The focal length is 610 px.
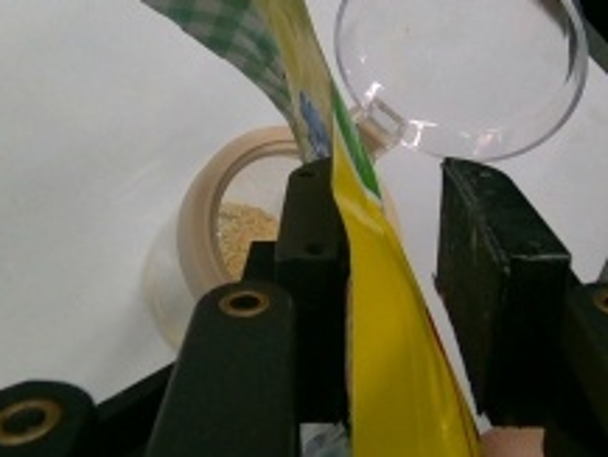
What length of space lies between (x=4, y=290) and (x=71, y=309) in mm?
27

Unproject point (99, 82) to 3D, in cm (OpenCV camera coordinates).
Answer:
(-9.7, -7.0, 29.3)

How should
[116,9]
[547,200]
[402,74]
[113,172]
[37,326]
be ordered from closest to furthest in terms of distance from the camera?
[402,74]
[37,326]
[113,172]
[116,9]
[547,200]

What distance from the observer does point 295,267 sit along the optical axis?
82 mm

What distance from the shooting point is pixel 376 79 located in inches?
8.26

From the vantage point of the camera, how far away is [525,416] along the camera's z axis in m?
0.086

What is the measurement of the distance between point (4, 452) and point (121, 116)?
0.254 m

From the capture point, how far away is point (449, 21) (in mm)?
190

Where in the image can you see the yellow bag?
(379, 329)

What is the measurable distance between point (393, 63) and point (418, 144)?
0.031 metres

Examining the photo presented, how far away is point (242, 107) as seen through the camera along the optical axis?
1.048 feet

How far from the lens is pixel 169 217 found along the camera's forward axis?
290mm

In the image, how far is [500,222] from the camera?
8.5 centimetres

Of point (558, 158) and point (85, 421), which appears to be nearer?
point (85, 421)

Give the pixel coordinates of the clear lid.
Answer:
(460, 43)

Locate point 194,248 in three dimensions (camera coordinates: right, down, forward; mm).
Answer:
(-35, 6, 197)

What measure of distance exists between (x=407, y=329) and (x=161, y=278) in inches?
8.57

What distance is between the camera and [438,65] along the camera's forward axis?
202 millimetres

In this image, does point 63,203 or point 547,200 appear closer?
point 63,203
